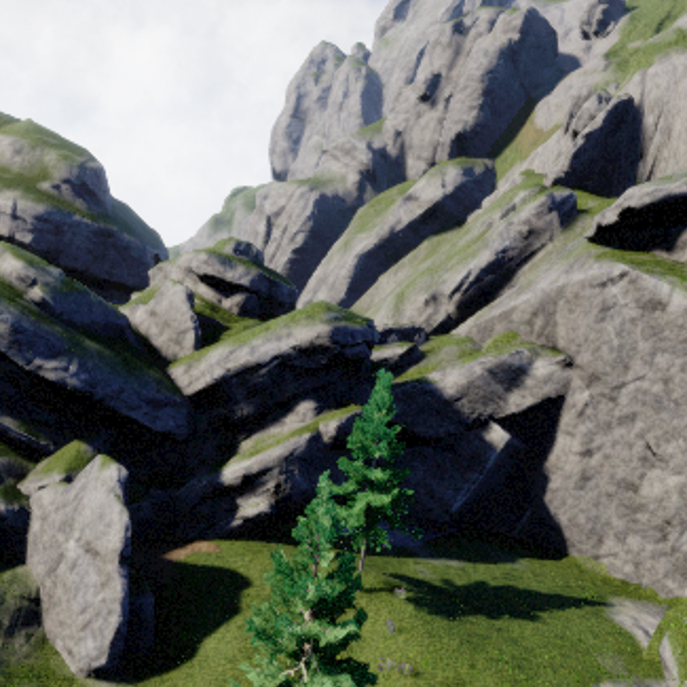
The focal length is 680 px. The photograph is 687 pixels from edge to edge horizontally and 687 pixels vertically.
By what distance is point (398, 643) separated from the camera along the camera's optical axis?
28.9 meters

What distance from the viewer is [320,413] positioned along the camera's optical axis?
37884 mm

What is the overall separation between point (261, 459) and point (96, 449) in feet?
29.4

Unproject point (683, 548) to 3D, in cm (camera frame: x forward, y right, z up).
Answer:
(3673, 1744, -1069)

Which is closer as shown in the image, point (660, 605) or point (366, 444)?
point (366, 444)

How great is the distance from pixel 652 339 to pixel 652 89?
36945mm

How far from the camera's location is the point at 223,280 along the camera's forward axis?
4570cm

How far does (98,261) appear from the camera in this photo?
195 feet

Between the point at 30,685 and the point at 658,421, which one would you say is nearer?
the point at 30,685

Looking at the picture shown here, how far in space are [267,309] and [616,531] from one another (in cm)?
2613

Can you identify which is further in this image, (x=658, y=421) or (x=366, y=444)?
(x=658, y=421)

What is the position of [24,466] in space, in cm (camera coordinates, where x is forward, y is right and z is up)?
(3452, -1708, -655)

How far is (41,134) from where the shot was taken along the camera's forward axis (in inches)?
2520

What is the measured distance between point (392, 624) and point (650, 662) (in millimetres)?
11231

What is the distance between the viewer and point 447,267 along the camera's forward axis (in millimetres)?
55816

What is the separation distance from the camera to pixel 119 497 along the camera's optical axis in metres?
30.0

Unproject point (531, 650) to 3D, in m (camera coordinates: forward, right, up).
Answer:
(29.78, 7.93, -13.21)

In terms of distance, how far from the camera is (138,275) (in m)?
61.9

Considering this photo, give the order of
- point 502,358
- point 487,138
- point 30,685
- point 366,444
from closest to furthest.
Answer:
point 30,685
point 366,444
point 502,358
point 487,138

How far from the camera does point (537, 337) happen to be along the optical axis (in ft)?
150

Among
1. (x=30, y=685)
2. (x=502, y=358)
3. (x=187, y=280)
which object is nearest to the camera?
(x=30, y=685)

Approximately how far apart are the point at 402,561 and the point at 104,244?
130 ft

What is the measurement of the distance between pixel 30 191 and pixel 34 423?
2908 centimetres
